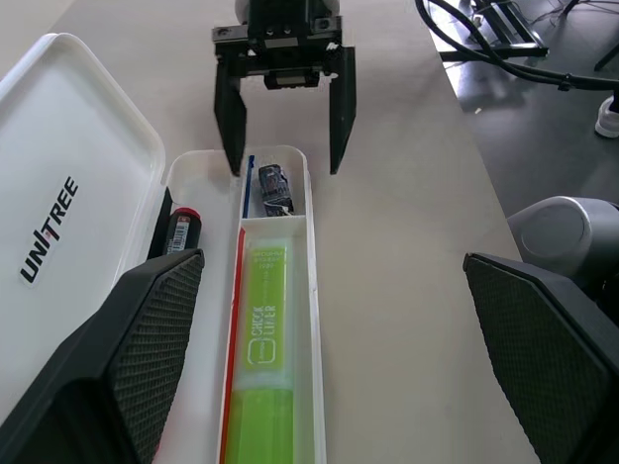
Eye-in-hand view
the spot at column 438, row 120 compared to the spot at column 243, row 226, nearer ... The spot at column 243, row 226.
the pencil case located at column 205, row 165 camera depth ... 265 mm.
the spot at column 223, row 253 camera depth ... 231 mm.
